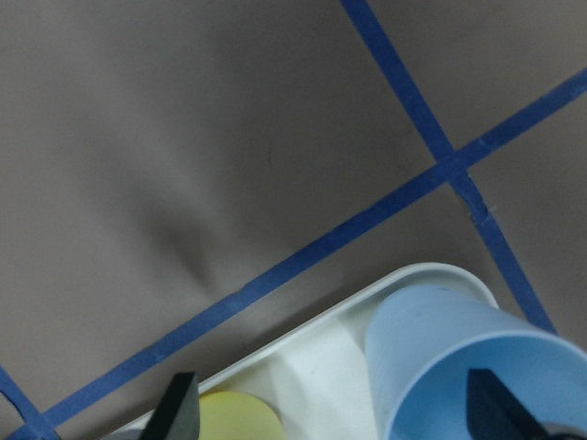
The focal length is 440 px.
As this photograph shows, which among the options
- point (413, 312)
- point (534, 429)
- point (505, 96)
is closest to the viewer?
point (534, 429)

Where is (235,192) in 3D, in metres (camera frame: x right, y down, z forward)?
(-0.027, -0.013, 0.206)

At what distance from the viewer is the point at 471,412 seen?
0.140 meters

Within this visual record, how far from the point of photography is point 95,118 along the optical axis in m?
0.198

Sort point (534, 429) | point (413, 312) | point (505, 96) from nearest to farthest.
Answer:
point (534, 429)
point (413, 312)
point (505, 96)

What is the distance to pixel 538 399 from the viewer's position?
167 millimetres

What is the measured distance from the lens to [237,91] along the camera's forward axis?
199 mm

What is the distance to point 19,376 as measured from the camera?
0.215 meters

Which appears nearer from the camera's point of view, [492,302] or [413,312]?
[413,312]

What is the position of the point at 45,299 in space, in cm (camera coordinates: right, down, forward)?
(-11.8, 3.8, 20.9)

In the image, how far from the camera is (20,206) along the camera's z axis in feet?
0.663

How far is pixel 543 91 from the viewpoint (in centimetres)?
20.5

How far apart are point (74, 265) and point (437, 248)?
17.4 cm

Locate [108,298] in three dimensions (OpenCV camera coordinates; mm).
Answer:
(-88, 37, 211)

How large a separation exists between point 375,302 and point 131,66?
156 mm

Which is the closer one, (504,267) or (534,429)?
(534,429)

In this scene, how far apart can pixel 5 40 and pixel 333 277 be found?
0.181 m

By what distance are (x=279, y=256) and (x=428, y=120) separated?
0.310ft

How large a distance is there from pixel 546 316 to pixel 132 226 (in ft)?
0.689

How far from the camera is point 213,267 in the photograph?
0.692ft

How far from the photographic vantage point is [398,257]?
0.214 metres

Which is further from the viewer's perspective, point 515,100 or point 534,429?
point 515,100

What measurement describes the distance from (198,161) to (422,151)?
4.11 inches
